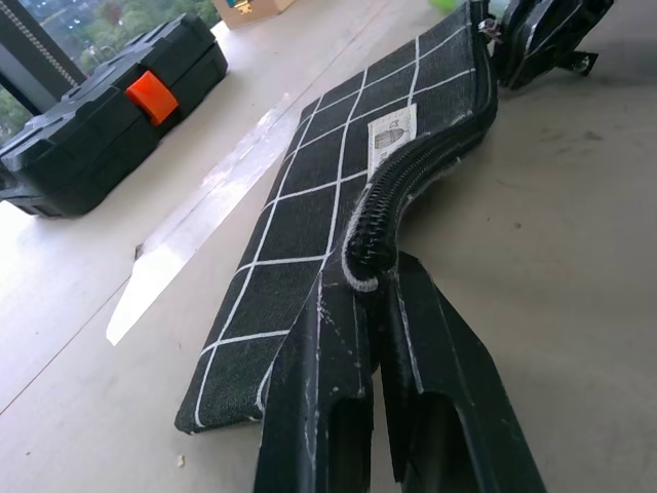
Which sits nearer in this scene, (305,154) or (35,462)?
(35,462)

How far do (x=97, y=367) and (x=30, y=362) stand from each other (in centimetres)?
6.1

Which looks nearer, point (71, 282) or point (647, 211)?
point (647, 211)

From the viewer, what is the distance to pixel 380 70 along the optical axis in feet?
0.739

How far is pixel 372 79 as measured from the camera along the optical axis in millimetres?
225

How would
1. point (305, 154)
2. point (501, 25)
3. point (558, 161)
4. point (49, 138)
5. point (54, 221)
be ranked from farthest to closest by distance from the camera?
point (54, 221), point (49, 138), point (305, 154), point (501, 25), point (558, 161)

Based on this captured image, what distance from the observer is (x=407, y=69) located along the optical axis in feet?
0.670

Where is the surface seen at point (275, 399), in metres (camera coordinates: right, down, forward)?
(-0.008, 0.023, 0.061)

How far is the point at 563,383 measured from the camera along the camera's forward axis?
0.319 ft

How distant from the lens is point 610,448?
85mm

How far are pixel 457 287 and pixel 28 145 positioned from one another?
0.326 m

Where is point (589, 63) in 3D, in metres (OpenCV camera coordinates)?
(0.107, -0.075, 0.161)

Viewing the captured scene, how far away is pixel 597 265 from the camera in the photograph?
0.113 meters

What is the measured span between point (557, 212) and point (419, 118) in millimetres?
67

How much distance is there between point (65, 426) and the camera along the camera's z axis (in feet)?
0.541

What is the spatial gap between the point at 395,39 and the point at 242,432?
0.273 m

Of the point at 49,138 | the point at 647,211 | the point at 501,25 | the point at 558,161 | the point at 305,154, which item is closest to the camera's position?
the point at 647,211

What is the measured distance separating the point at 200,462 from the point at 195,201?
16.9cm

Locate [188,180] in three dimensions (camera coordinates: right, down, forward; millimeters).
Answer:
(-97, -48, 286)

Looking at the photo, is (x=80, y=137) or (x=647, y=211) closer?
(x=647, y=211)

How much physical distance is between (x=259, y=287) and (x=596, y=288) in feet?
0.365

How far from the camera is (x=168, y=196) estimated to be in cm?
28.1

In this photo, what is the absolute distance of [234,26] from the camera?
511 millimetres
